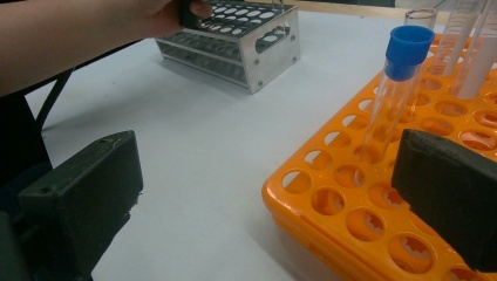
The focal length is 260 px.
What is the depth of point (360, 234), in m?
0.130
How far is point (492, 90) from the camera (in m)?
0.177
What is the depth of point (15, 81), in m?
0.292
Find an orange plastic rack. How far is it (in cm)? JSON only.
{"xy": [347, 217], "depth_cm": 13.6}
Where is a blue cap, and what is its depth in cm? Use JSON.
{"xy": [412, 38], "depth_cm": 10.7}
